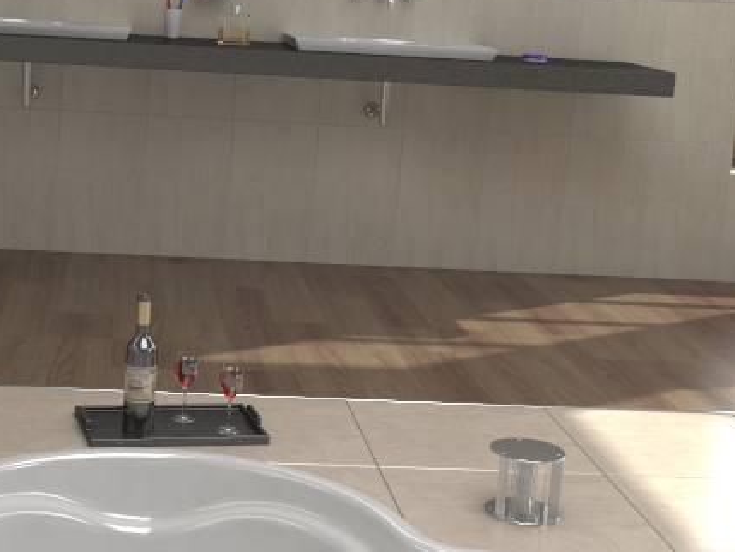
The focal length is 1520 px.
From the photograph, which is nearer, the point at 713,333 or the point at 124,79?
the point at 713,333

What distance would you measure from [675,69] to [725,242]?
0.67m

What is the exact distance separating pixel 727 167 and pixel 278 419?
8.65 ft

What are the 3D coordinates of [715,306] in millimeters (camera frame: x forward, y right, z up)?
(5266, 1168, -97)

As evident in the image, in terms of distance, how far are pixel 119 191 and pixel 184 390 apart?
6.42 feet

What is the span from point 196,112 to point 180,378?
2007 millimetres

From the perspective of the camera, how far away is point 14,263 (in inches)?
199

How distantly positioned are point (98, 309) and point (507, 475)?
1.82 meters

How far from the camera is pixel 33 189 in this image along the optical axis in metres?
5.24

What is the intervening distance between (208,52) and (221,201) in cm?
75

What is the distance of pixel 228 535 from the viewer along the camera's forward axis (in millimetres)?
3167

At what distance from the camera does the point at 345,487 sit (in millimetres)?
3104

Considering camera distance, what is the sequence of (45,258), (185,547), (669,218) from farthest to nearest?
(669,218), (45,258), (185,547)

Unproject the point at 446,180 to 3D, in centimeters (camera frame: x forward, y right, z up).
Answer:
(547, 28, 34)

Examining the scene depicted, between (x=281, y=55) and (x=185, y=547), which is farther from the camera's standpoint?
(x=281, y=55)

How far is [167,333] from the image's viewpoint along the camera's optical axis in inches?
169

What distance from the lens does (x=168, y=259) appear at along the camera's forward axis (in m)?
5.32

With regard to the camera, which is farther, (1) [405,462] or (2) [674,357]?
(2) [674,357]

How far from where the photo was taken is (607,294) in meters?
5.32

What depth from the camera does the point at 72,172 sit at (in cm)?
525

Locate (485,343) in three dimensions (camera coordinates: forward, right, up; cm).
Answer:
(448, 34, -19)

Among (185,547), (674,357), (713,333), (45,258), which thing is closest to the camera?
(185,547)

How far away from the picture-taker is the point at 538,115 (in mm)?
5472
